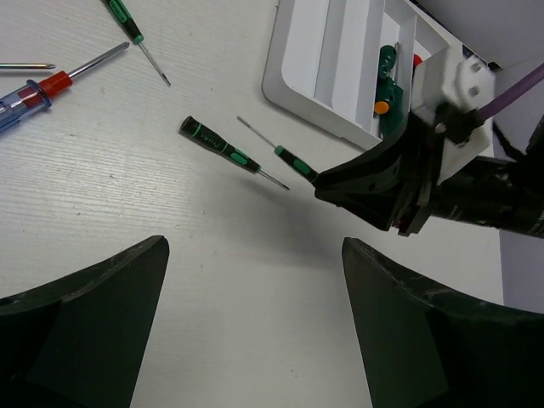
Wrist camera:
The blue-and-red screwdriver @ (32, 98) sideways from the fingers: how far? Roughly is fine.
left by 18 centimetres
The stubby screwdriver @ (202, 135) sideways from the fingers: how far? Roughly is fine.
left by 6 centimetres
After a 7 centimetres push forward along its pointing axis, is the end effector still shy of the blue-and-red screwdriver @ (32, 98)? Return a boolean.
true
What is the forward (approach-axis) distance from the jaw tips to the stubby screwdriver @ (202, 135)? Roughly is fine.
around 20 centimetres
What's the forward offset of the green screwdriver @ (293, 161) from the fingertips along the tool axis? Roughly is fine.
around 16 centimetres
